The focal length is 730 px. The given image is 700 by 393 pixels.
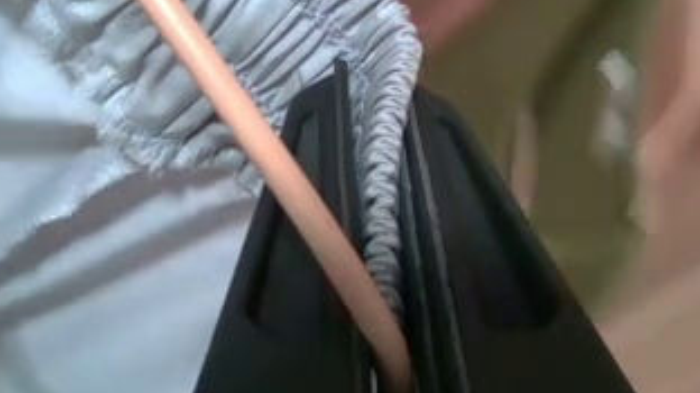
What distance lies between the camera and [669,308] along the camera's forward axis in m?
0.588

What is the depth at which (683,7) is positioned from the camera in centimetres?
47.8

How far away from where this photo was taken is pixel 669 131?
0.526m

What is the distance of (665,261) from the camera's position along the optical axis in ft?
1.883
